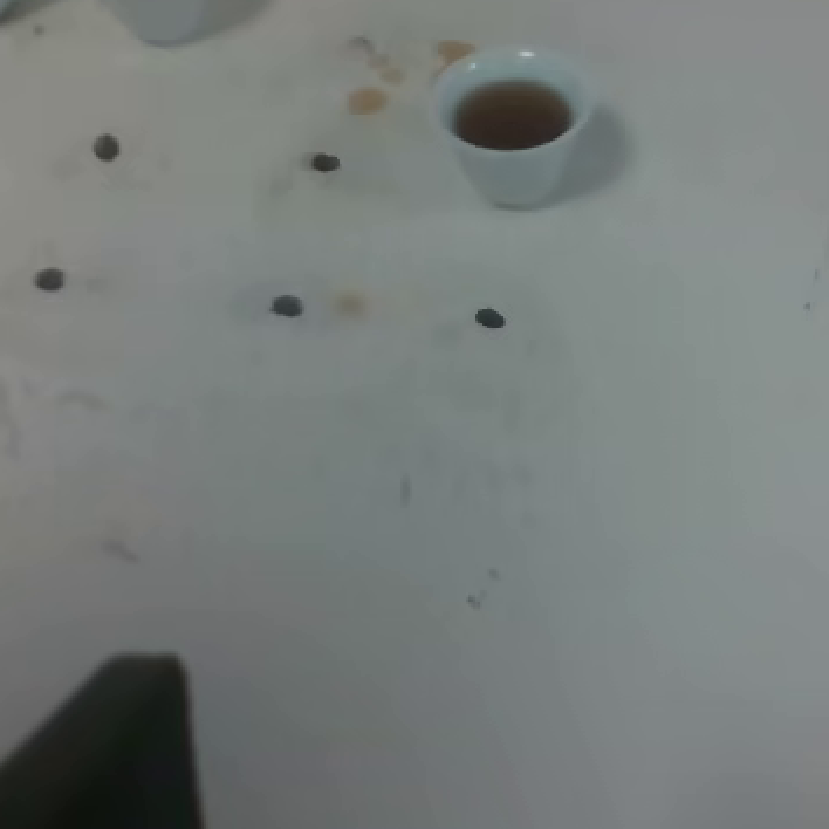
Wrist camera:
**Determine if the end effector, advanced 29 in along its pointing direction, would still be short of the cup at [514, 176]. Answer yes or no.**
no

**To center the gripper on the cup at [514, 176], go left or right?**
right

